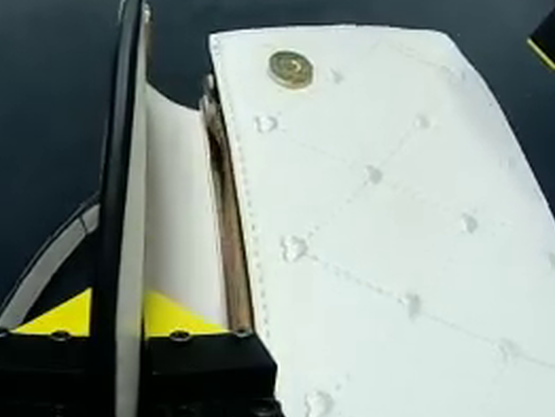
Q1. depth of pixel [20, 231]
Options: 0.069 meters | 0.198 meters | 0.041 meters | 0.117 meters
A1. 0.198 meters

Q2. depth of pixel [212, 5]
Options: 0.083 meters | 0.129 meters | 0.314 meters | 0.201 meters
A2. 0.314 meters

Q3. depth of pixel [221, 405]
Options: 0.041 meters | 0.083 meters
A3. 0.083 meters

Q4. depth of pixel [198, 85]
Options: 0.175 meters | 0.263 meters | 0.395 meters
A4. 0.263 meters

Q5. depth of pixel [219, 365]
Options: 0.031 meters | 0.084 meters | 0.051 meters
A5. 0.084 meters

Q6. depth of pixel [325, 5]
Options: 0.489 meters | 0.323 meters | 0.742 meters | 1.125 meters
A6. 0.323 meters

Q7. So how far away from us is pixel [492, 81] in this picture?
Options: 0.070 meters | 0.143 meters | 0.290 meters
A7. 0.290 meters

